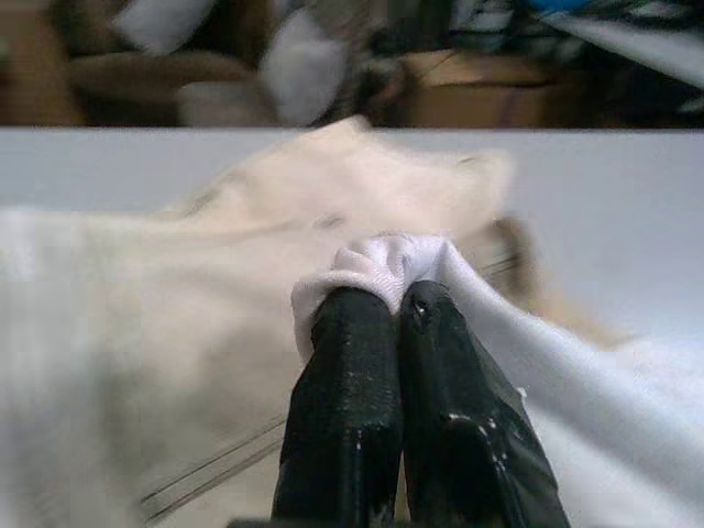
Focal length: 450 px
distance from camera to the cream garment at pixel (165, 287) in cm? The cream garment at pixel (165, 287) appears at a camera distance of 23.6 cm.
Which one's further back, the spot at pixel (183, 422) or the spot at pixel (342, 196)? Between the spot at pixel (183, 422) and the spot at pixel (342, 196), the more distant from the lens is the spot at pixel (342, 196).
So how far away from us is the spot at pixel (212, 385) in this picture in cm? The distance between the lens and the spot at pixel (212, 385) is 19.9 cm.
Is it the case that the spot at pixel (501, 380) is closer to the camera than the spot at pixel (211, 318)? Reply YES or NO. YES
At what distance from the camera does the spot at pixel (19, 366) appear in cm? Along the camera's viewing axis, the spot at pixel (19, 366) is 19.2 cm out.
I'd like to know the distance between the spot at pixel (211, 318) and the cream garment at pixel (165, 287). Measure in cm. From the spot at pixel (211, 318) to the cream garment at pixel (165, 287) it is 3.4 cm.
